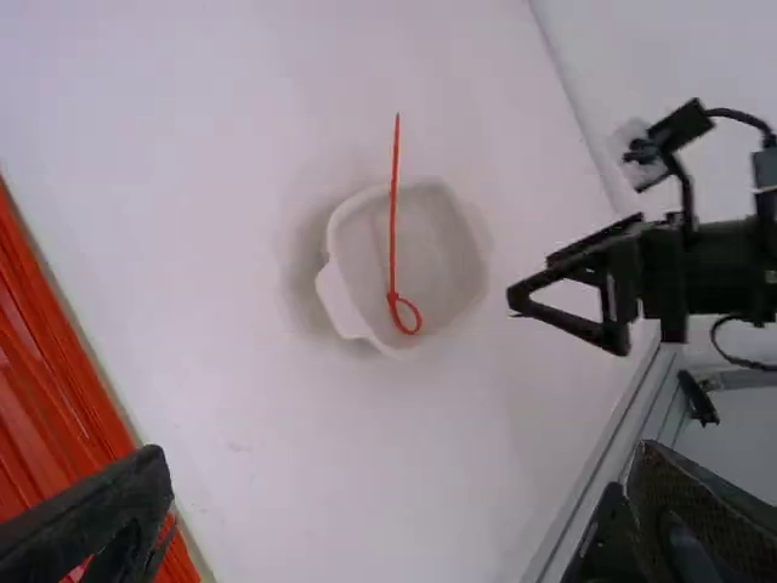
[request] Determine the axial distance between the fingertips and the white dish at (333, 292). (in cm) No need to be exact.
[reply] about 25cm
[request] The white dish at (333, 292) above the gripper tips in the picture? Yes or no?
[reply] yes
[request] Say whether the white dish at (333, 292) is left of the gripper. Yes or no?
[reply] yes
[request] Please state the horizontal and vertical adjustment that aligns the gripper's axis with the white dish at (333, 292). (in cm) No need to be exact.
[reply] left: 5cm, down: 8cm
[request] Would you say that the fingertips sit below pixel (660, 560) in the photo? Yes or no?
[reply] no
